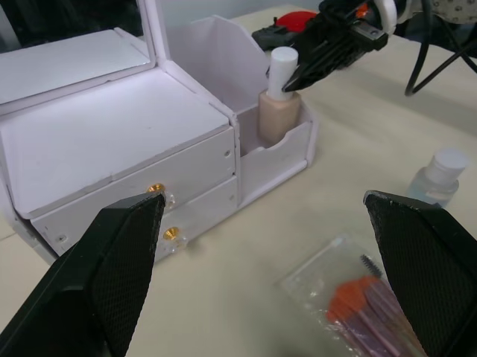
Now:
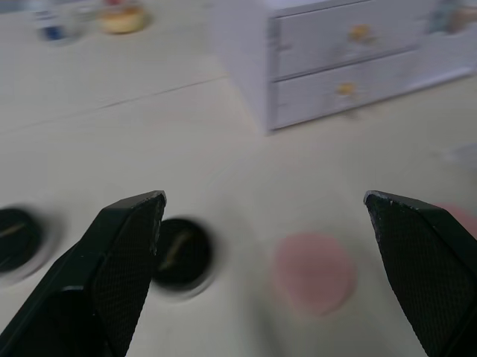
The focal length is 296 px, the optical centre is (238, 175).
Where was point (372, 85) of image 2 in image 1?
[202, 218]
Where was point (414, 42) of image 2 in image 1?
[230, 171]
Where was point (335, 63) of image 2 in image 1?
hidden
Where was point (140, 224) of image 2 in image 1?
on the gripper
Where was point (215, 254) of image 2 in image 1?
out of view
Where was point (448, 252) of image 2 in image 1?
on the gripper
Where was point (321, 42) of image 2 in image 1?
hidden
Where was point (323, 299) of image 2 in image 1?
out of view
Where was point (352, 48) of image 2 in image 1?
hidden
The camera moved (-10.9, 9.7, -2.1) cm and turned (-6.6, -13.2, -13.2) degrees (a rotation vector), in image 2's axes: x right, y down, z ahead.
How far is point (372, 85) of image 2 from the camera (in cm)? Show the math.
Same point in image 1: (202, 218)
Lens distortion: small
Corrected for the turn = (202, 218) rotated by (6.6, 13.2, 13.2) degrees = (265, 182)
Shift in x = 265 - 372 = -107 px
Pixels from centre = 265 - 238 = 27 px
Depth = (focal length * move right - pixels from centre * move ahead) / shift = (296 * (-10.9) - 27 * (-2.1)) / (-107) = (-3226.4 - (-56.7)) / (-107) = -3169.7 / (-107) = 29.6 cm
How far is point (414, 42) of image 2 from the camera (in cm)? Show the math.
Same point in image 1: (230, 171)
Lens distortion: small
Corrected for the turn = (230, 171) rotated by (6.6, 13.2, 13.2) degrees = (304, 143)
Shift in x = 304 - 414 = -110 px
Pixels from centre = 304 - 238 = 66 px
Depth = (focal length * move right - pixels from centre * move ahead) / shift = (296 * (-10.9) - 66 * (-2.1)) / (-110) = (-3226.4 - (-138.6)) / (-110) = -3087.8 / (-110) = 28.1 cm
